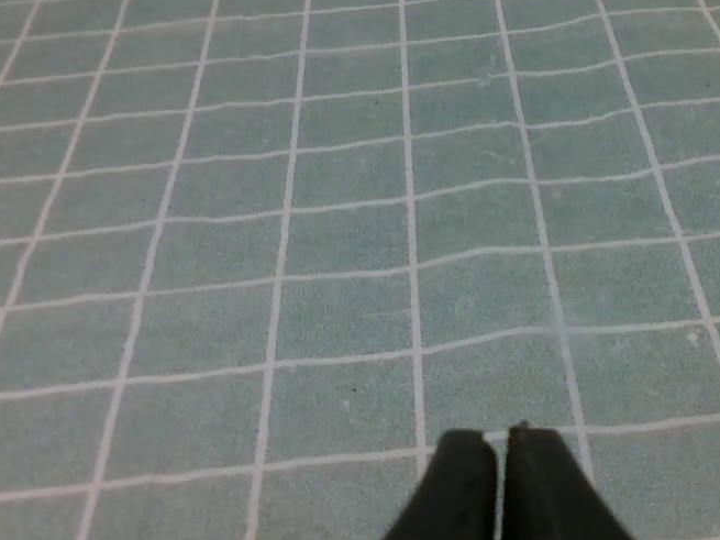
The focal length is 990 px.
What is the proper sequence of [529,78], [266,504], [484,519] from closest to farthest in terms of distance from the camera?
[484,519]
[266,504]
[529,78]

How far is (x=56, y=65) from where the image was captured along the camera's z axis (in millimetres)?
495

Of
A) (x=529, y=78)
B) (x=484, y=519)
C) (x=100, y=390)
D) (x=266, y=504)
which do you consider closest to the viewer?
(x=484, y=519)

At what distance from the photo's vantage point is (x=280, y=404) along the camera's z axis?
12.33 inches

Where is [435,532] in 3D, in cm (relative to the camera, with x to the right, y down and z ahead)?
(0.7, 2.4, 9.0)

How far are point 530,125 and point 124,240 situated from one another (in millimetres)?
165

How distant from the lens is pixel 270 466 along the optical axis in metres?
0.30

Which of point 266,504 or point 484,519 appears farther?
point 266,504

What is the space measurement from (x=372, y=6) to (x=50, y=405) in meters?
0.27

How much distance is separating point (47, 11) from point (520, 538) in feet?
1.65

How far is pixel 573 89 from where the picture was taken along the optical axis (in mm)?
417

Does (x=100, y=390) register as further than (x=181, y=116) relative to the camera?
No

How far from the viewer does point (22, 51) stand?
50.9 centimetres

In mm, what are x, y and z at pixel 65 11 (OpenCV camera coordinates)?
(-151, -134, 535)

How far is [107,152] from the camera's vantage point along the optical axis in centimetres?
43.2

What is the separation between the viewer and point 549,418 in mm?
290

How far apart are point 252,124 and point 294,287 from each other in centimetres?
10.8

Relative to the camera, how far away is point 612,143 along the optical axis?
38.5 centimetres

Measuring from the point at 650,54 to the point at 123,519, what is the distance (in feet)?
0.95

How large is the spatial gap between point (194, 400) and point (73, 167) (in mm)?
150

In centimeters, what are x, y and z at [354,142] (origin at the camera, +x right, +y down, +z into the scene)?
(-0.2, -5.3, 41.2)

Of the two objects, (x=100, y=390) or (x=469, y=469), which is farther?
(x=100, y=390)

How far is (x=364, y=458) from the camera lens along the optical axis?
0.959 feet
